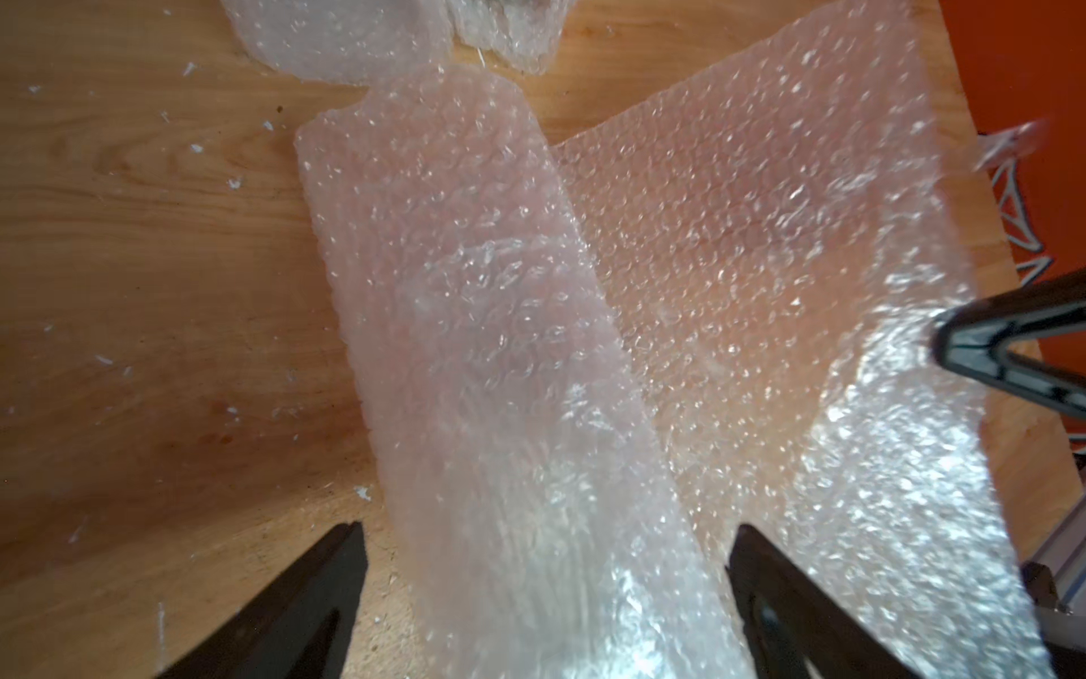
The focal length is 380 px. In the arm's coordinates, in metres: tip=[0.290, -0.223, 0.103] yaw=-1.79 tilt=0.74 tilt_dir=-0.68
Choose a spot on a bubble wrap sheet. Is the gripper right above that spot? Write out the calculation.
Bubble wrap sheet: pixel (337, 41)
Going straight down, the gripper lands at: (477, 480)
Gap right in the picture ≈ -0.070 m
Gap up in the picture ≈ 0.172 m
Picture right, in the arm's axes = (cos(yaw), sin(yaw)) = (cos(-1.79), sin(-1.79)) = (-0.217, -0.976)
Picture up, in the arm's axes = (-sin(yaw), cos(yaw)) = (0.976, -0.217)
Move = gap right × picture right + gap up × picture up = -0.070 × (-0.217, -0.976) + 0.172 × (0.976, -0.217) = (0.183, 0.031) m
Goal = tip + move = (0.290, -0.223) + (0.183, 0.031) = (0.473, -0.192) m
Length of the move = √(0.183² + 0.031²) = 0.186 m
Lined up (within 0.02 m)? 0.186 ≥ 0.02, so no
